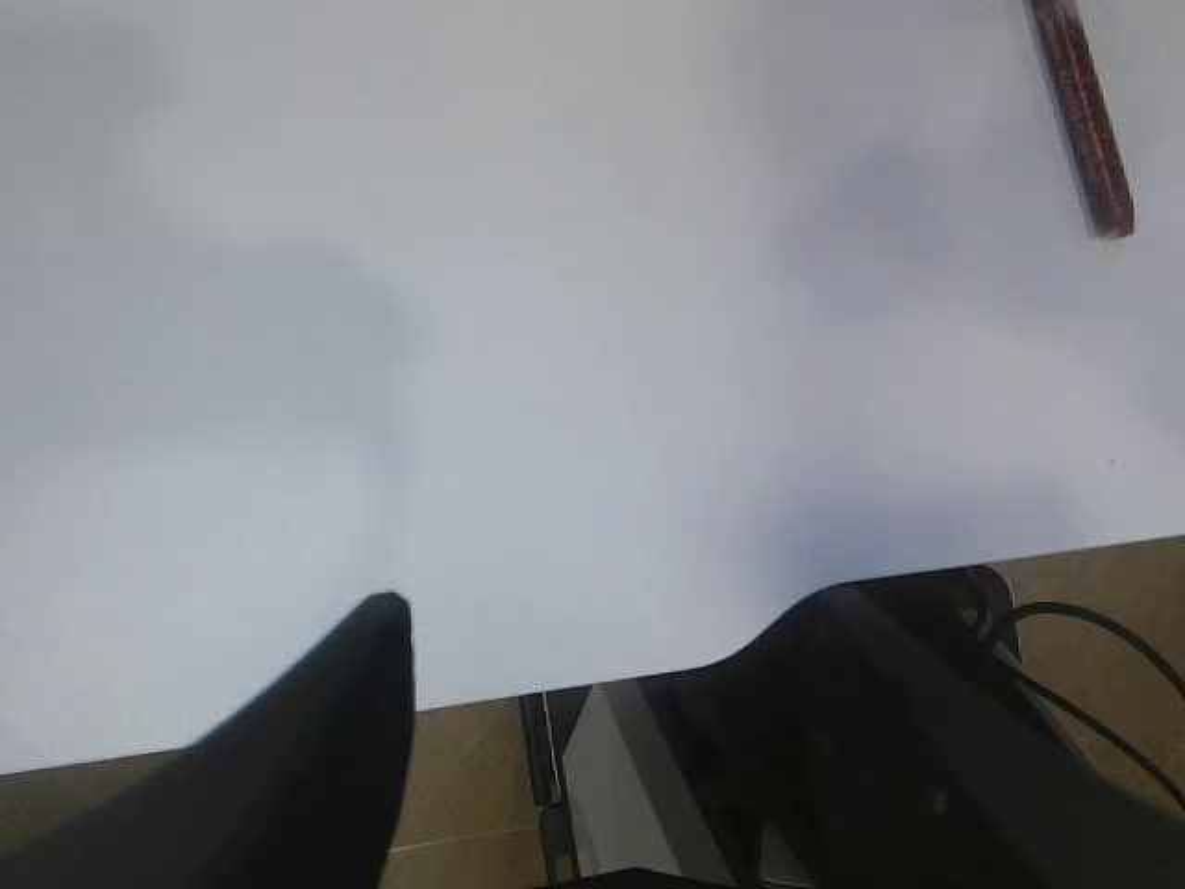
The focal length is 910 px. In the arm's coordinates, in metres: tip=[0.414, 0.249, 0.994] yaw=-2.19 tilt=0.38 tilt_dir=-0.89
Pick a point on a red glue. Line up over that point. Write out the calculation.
Red glue: at (1084, 112)
Going straight down, the gripper lands at: (538, 495)
Gap right in the image ≈ 0.212 m
Gap up in the image ≈ 0.151 m
Image right, in the arm's axes = (cos(yaw), sin(yaw)) = (cos(-2.19), sin(-2.19)) = (-0.580, -0.814)
Image up, in the arm's axes = (-sin(yaw), cos(yaw)) = (0.814, -0.580)
Move = gap right · image right + gap up · image up = 0.212 · (-0.580, -0.814) + 0.151 · (0.814, -0.580) = (0.000, -0.260) m
Target = tip + move = (0.414, 0.249) + (0.000, -0.260) = (0.414, -0.011) m
Length of the move = √(0.000² + (-0.260)²) = 0.260 m
Lined up already (within 0.02 m)? 0.260 ≥ 0.02, so no
